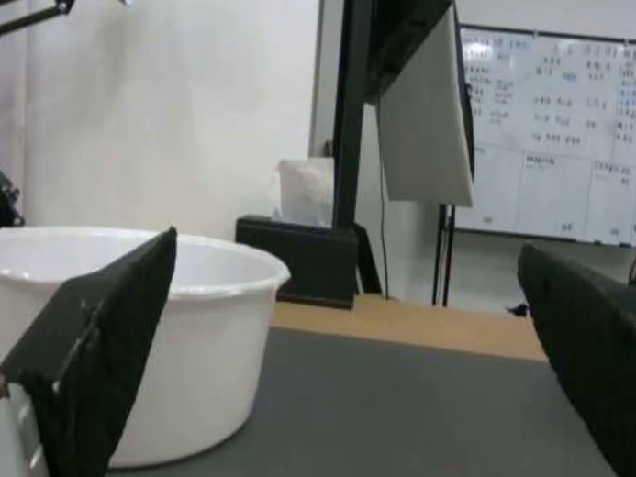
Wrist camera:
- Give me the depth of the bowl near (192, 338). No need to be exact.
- 266 mm.
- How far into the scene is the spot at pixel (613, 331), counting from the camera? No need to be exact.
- 92 mm.
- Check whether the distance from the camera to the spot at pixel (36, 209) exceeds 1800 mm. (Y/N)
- N.
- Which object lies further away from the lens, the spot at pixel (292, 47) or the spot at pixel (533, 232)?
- The spot at pixel (533, 232).
